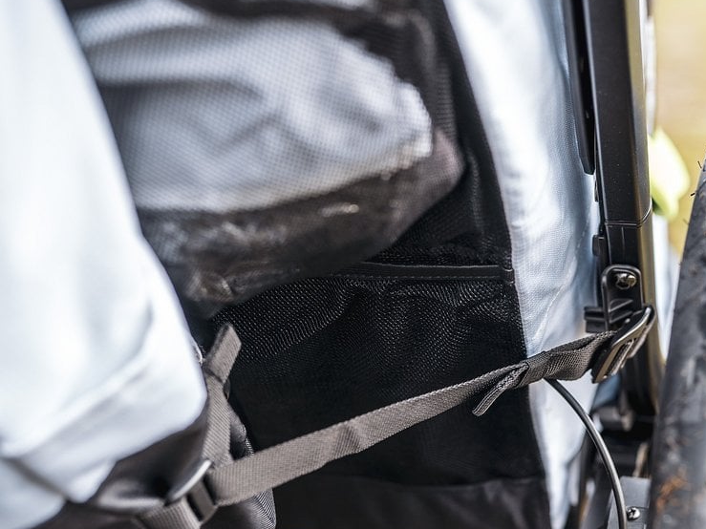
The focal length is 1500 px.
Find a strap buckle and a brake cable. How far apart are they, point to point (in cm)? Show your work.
Strap buckle: pixel (624, 345), depth ≈ 78.6 cm
Brake cable: pixel (607, 461), depth ≈ 77.4 cm
Gap across the image ≈ 6.1 cm
Depth gap = 78.6 - 77.4 = 1.2 cm
Straight-line distance = √(gap across the image² + depth gap²) = √(6.1² + 1.2²) = 6.2 cm
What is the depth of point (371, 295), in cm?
75.7
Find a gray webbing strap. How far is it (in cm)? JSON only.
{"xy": [343, 433], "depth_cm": 71.7}
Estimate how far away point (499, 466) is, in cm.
84.4
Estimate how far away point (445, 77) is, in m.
0.651
